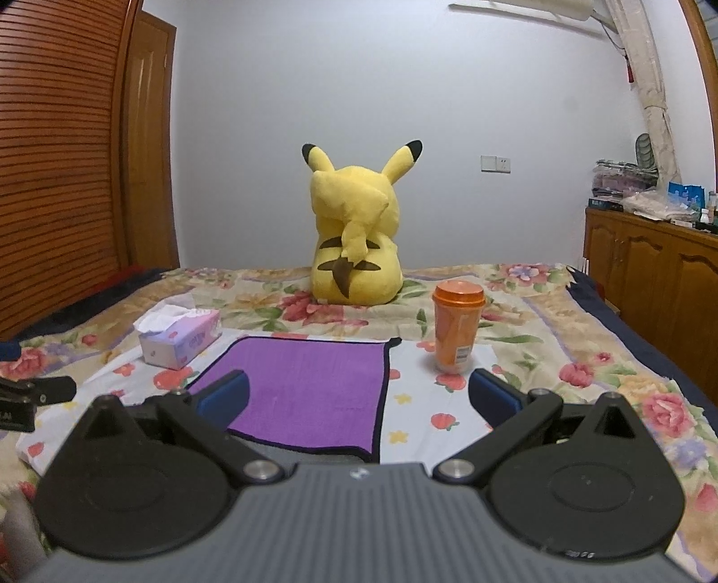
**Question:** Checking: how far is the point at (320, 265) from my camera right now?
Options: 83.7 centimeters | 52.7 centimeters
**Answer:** 83.7 centimeters

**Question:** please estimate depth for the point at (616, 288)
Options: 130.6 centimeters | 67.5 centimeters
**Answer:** 130.6 centimeters

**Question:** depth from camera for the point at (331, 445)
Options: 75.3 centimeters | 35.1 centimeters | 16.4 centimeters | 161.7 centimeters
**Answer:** 35.1 centimeters

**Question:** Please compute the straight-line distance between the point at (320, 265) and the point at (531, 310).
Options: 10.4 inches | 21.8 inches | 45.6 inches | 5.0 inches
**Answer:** 21.8 inches

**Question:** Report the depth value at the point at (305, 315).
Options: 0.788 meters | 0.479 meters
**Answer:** 0.788 meters

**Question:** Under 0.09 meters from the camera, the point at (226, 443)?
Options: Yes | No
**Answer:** Yes

